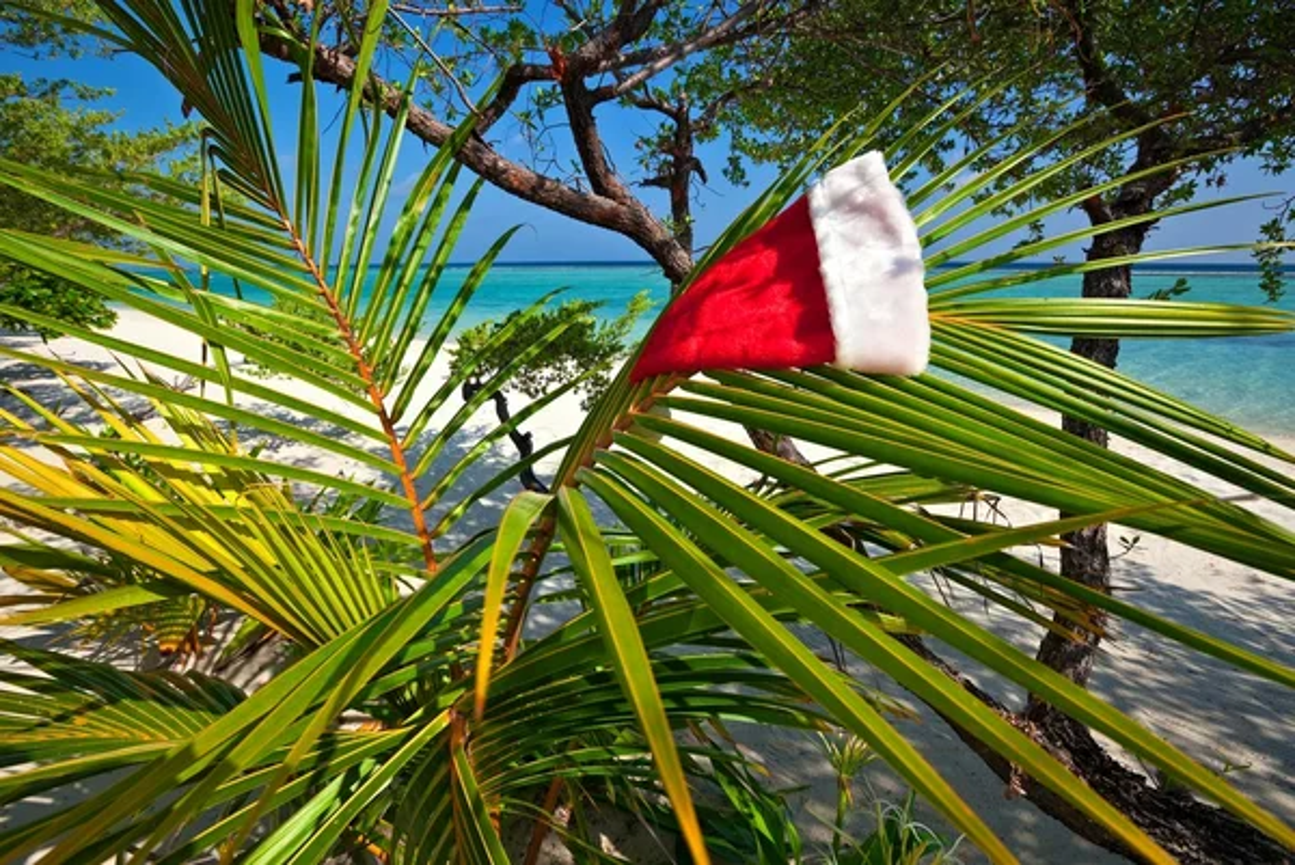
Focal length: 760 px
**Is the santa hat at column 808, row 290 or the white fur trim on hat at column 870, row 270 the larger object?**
bigger is the santa hat

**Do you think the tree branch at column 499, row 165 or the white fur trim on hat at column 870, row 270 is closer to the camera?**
I'd say the white fur trim on hat.

